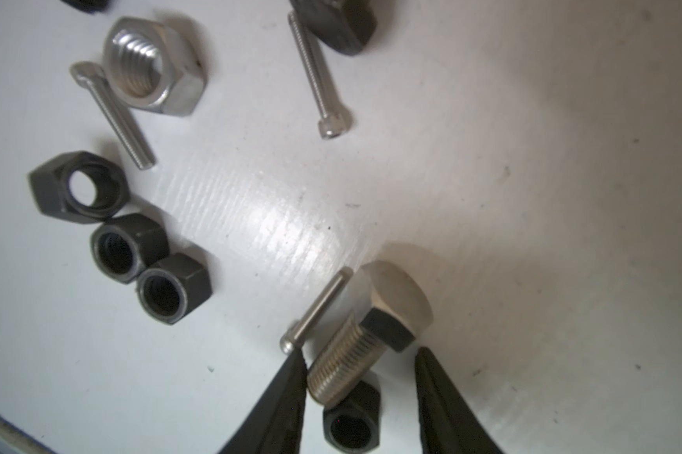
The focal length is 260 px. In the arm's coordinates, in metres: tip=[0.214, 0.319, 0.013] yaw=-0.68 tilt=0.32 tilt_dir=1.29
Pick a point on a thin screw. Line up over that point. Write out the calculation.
Thin screw: at (293, 339)
Where the gripper would land: (358, 363)
Error right in the picture ~ -0.023 m
Error up in the picture ~ 0.008 m
Picture right, in the arm's axes = (cos(yaw), sin(yaw)) = (cos(-0.68), sin(-0.68)) = (0.778, -0.629)
Picture up, in the arm's axes = (-sin(yaw), cos(yaw)) = (0.629, 0.778)
Move = error right * picture right + error up * picture up = -0.023 * (0.778, -0.629) + 0.008 * (0.629, 0.778) = (-0.013, 0.021) m
New position = tip + move = (0.214, 0.319) + (-0.013, 0.021) = (0.201, 0.340) m
Distance to move = sqrt((-0.013)**2 + 0.021**2) = 0.025 m
Lined up before moving (within 0.02 m)? 0.025 >= 0.02, so no
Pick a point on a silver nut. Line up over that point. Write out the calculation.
Silver nut: at (153, 68)
Where the gripper would land: (358, 363)
Error right in the picture ~ -0.067 m
Error up in the picture ~ 0.095 m
Picture right, in the arm's axes = (cos(yaw), sin(yaw)) = (cos(-0.68), sin(-0.68)) = (0.778, -0.629)
Picture up, in the arm's axes = (-sin(yaw), cos(yaw)) = (0.629, 0.778)
Move = error right * picture right + error up * picture up = -0.067 * (0.778, -0.629) + 0.095 * (0.629, 0.778) = (0.008, 0.116) m
New position = tip + move = (0.214, 0.319) + (0.008, 0.116) = (0.222, 0.435) m
Distance to move = sqrt(0.008**2 + 0.116**2) = 0.116 m
Lined up before moving (within 0.02 m)? 0.116 >= 0.02, so no
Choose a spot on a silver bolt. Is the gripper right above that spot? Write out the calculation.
Silver bolt: at (87, 74)
Where the gripper would land: (358, 363)
Error right in the picture ~ -0.088 m
Error up in the picture ~ 0.093 m
Picture right, in the arm's axes = (cos(yaw), sin(yaw)) = (cos(-0.68), sin(-0.68)) = (0.778, -0.629)
Picture up, in the arm's axes = (-sin(yaw), cos(yaw)) = (0.629, 0.778)
Move = error right * picture right + error up * picture up = -0.088 * (0.778, -0.629) + 0.093 * (0.629, 0.778) = (-0.010, 0.128) m
New position = tip + move = (0.214, 0.319) + (-0.010, 0.128) = (0.204, 0.447) m
Distance to move = sqrt((-0.010)**2 + 0.128**2) = 0.128 m
Lined up (within 0.02 m)? 0.128 >= 0.02, so no
